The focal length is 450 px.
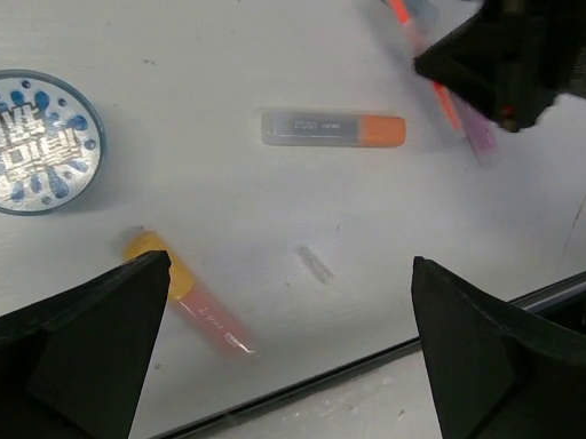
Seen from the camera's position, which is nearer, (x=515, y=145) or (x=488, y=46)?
(x=488, y=46)

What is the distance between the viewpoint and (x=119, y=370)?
0.376ft

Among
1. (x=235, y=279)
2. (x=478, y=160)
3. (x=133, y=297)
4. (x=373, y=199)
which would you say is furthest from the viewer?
(x=478, y=160)

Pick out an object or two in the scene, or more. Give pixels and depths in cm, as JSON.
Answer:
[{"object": "yellow-capped marker", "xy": [189, 295], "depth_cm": 28.8}]

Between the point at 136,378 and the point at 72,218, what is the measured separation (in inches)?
6.76

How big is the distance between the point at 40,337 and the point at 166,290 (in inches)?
2.76

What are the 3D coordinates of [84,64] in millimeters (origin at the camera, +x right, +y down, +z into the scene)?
(-123, -91, 265)

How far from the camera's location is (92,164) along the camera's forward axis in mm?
207

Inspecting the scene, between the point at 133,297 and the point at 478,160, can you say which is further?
the point at 478,160

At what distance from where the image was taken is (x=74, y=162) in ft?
0.671

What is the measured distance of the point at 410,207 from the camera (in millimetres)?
380

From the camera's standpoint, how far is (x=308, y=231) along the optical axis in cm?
33.8

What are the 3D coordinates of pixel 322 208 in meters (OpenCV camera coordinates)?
(0.022, -0.008, 0.342)

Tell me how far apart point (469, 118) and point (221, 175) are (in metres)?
0.230

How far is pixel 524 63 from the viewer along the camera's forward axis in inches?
8.98

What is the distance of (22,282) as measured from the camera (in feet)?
0.847

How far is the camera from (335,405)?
0.355 metres

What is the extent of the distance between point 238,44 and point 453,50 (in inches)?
5.63
